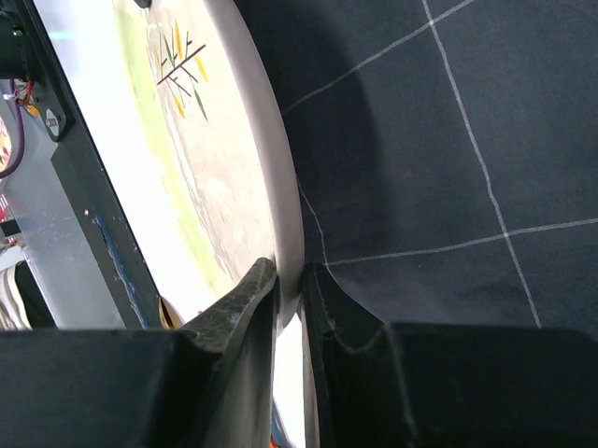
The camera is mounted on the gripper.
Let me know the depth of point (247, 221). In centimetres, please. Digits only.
16.4
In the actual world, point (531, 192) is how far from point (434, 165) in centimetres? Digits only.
3.7
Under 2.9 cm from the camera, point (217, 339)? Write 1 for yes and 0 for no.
0
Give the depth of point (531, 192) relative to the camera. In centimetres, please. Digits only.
13.5
